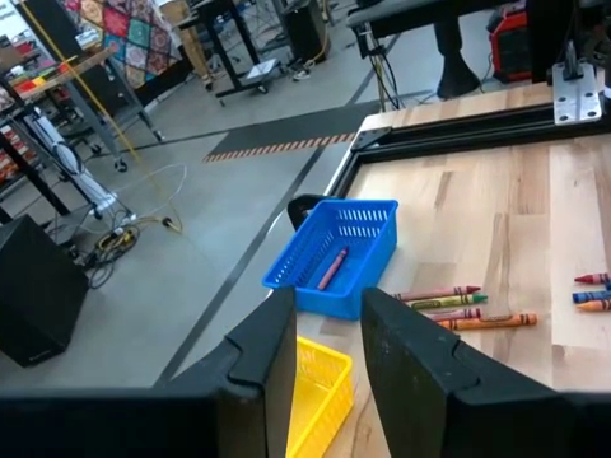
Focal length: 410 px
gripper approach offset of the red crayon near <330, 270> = 14 inches.
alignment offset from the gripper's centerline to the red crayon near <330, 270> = Right 1 inch and down 6 inches.
